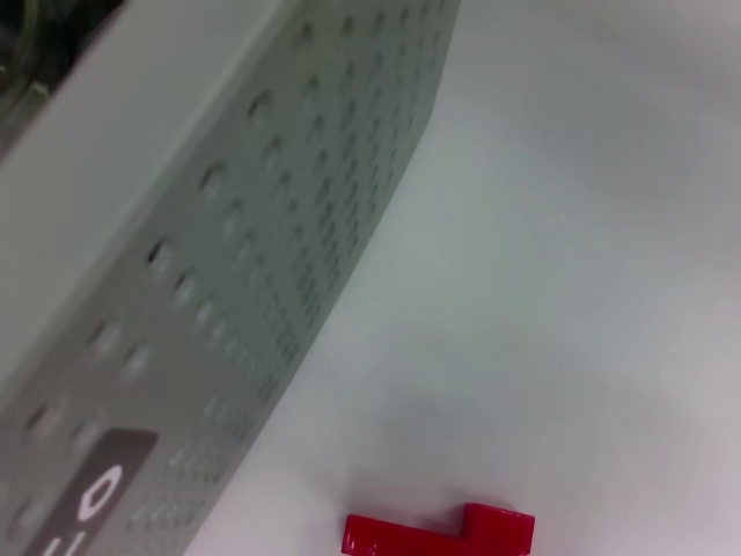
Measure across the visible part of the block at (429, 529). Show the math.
Actual size ≈ 4.7 cm
Opposite edges: (344, 529), (533, 529)
Apparent size = 533 - 344 = 189 px
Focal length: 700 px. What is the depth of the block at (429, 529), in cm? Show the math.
Distance from the camera = focal length * actual size / apparent size = 700 * 4.7 / 189 = 17.4 cm
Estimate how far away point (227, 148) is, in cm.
7.7
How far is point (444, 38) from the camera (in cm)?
16.9
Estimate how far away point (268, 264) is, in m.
0.113
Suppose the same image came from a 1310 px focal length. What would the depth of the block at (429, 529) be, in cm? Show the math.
Distance from the camera = focal length * actual size / apparent size = 1310 * 4.7 / 189 = 32.6 cm
